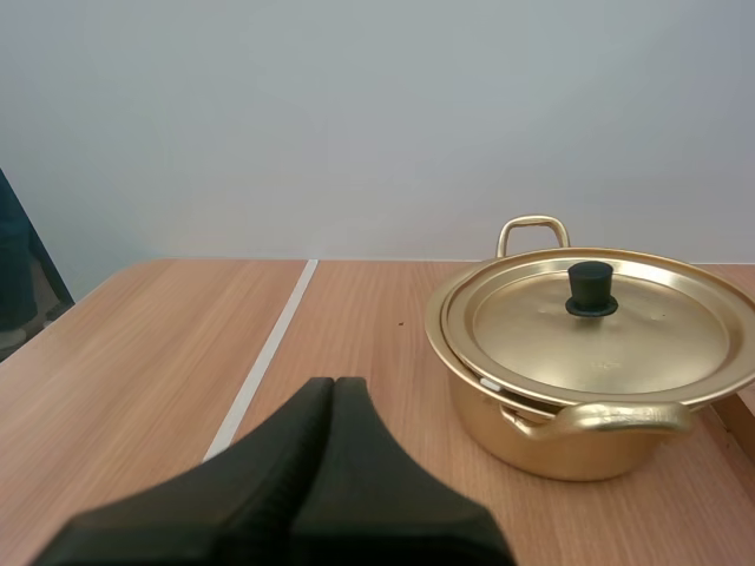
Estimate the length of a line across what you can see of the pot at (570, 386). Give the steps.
Real size ≈ 14.8 cm
Edge pixels: (429, 306), (708, 403)
Size in the image = √((708 − 429)² + (403 − 306)²) = 295 px
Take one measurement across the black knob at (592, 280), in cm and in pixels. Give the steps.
Real size ≈ 3.2 cm
Edge pixels: (592, 261), (592, 316)
Size in the image = 316 − 261 = 55 px
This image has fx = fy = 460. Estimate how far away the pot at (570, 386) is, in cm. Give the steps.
Depth = focal length × real size ÷ size in the image = 460 × 14.8 ÷ 295 = 23.1 cm
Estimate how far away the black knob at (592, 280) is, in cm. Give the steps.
Depth = focal length × real size ÷ size in the image = 460 × 3.2 ÷ 55 = 26.8 cm
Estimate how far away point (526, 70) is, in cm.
38.0
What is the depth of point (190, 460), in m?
0.277
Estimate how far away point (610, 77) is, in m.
0.376
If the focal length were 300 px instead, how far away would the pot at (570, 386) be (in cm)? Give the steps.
Depth = focal length × real size ÷ size in the image = 300 × 14.8 ÷ 295 = 15.1 cm
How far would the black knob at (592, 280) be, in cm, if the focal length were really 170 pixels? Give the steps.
Depth = focal length × real size ÷ size in the image = 170 × 3.2 ÷ 55 = 9.9 cm
